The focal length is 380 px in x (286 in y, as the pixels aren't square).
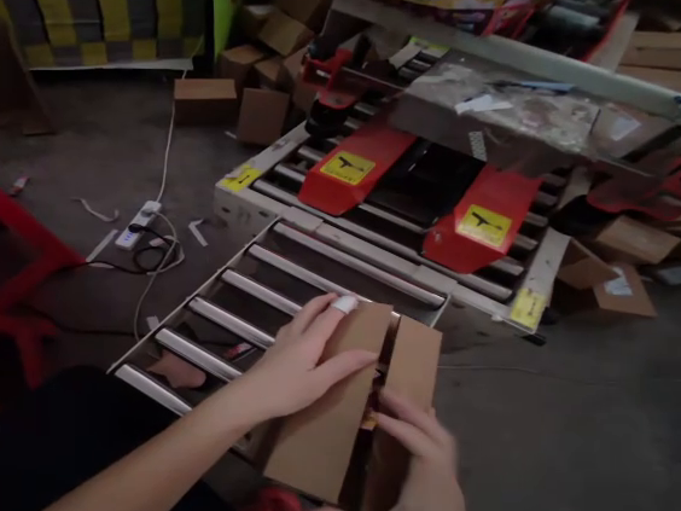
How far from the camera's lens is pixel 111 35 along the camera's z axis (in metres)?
1.189

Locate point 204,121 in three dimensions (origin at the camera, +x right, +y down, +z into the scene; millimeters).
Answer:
(-490, -651, 1320)

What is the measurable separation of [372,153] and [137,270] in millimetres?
782

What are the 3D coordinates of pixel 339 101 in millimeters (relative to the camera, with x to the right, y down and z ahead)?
(-5, -287, 551)

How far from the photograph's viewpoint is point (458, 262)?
57.6 cm

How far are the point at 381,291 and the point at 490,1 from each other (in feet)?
1.649

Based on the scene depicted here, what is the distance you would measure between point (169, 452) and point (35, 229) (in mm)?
787

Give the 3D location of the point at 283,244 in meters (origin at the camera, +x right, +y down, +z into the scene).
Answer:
(-0.099, -0.025, 0.656)

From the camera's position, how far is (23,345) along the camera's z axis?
676 millimetres

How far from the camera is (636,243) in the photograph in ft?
4.142

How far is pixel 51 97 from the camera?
3.849 ft

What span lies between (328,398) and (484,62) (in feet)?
1.702

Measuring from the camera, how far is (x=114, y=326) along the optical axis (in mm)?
893

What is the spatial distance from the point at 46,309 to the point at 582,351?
1.496m

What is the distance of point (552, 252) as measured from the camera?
694 mm

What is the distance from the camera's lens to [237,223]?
0.641m

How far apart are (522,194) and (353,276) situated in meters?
0.275

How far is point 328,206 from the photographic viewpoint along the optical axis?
1.891ft
